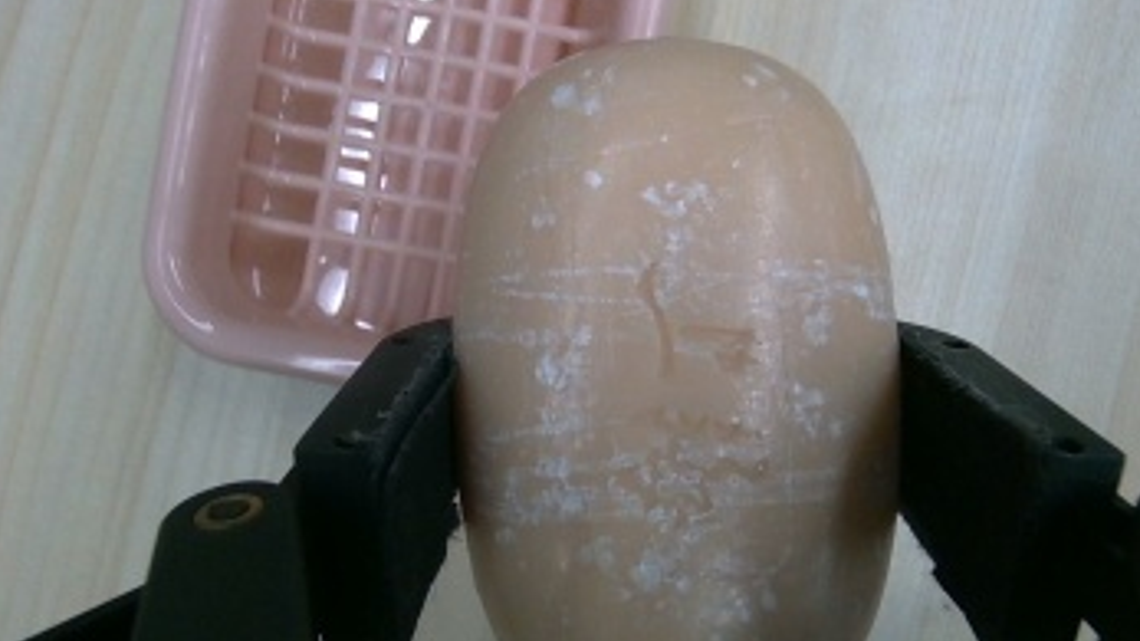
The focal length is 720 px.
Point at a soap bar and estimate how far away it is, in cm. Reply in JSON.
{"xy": [678, 333], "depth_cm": 7.5}
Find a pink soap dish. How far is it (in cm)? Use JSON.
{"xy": [369, 37], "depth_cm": 14.9}
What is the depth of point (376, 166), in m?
0.147
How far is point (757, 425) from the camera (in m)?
0.075
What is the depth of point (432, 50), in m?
0.150
